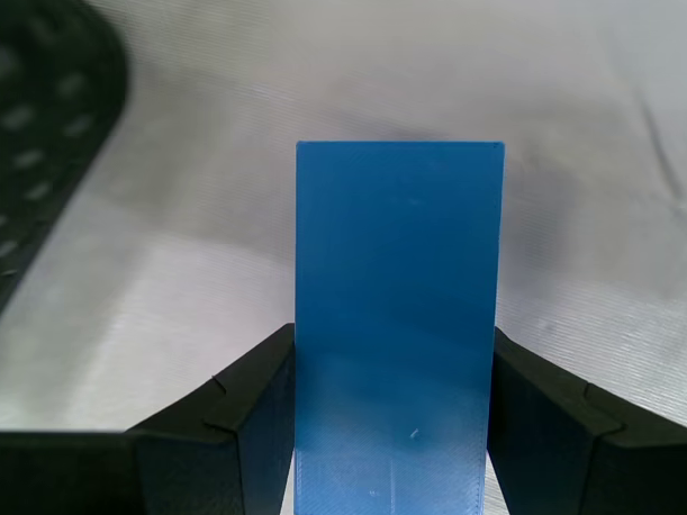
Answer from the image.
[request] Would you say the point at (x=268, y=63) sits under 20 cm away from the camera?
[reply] Yes
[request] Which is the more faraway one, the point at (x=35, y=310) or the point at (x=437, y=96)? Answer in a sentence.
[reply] The point at (x=35, y=310) is more distant.
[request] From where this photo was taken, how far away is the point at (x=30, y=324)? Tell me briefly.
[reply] Roughly 16.0 cm from the viewpoint.
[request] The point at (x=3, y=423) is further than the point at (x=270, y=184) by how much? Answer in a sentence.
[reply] The point at (x=3, y=423) sits 3.0 cm further back.
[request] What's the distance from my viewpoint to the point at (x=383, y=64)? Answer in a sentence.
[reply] It's about 12.6 cm away.
